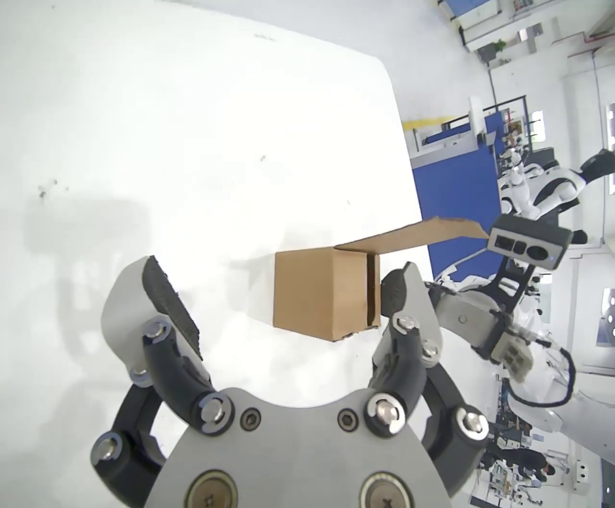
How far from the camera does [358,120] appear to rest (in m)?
0.387

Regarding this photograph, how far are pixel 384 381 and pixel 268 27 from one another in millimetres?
372

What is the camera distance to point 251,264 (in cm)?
23.0

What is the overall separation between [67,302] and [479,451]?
209 millimetres

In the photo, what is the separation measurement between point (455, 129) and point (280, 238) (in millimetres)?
3253

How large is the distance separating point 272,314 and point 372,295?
10.5 cm

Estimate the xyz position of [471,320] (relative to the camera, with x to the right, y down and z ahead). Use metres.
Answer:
(0.177, 0.062, 0.231)

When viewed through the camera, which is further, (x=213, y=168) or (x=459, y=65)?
(x=459, y=65)

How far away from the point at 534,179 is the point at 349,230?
2.489 m

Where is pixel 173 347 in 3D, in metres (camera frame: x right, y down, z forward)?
(-0.040, 0.028, 0.072)

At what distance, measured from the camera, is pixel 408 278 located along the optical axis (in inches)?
4.32

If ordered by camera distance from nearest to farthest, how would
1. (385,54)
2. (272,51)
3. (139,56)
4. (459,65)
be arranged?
(139,56), (272,51), (385,54), (459,65)

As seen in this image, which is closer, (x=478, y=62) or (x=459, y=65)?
(x=459, y=65)

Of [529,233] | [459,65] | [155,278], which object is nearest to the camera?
[155,278]

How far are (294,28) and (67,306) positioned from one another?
1837 millimetres

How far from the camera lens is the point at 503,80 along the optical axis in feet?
15.564

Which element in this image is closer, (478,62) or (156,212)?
(156,212)

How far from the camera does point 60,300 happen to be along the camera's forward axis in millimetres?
131

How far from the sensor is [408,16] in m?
2.737

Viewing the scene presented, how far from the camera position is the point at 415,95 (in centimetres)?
263.8

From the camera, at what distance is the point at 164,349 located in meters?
0.070

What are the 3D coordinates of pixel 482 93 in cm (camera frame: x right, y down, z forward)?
(408.3, -371.6, 475.3)

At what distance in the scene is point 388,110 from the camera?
0.472m
